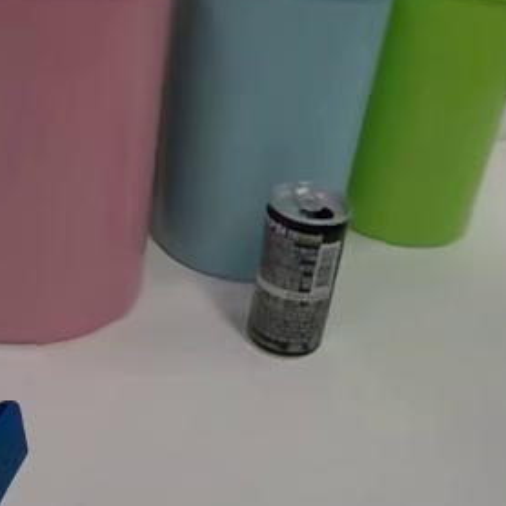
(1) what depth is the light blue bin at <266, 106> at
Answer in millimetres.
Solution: About 475 mm
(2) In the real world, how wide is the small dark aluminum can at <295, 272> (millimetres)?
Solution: About 49 mm
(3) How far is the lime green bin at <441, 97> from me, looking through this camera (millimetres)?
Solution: About 564 mm
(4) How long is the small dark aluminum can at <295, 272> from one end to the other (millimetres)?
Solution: About 110 mm
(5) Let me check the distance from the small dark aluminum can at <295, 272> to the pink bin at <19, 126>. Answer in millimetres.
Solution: About 177 mm
